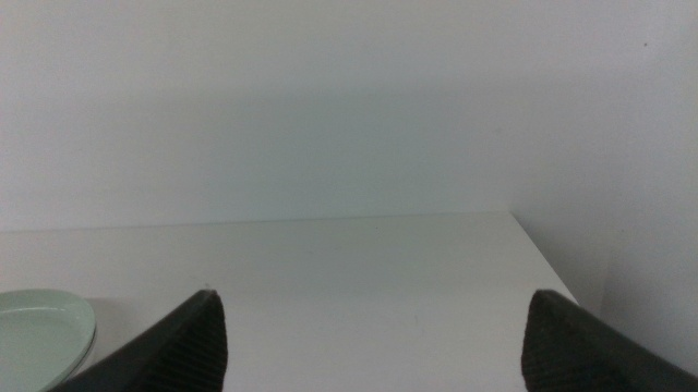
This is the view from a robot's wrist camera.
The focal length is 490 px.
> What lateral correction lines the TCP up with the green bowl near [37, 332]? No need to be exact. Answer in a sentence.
Measured sideways from the fingers, the position of the green bowl near [37, 332] is 11 inches left.
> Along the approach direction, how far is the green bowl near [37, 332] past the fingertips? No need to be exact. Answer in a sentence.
The fingertips would draw even with the green bowl near [37, 332] after a forward move of 10 inches.
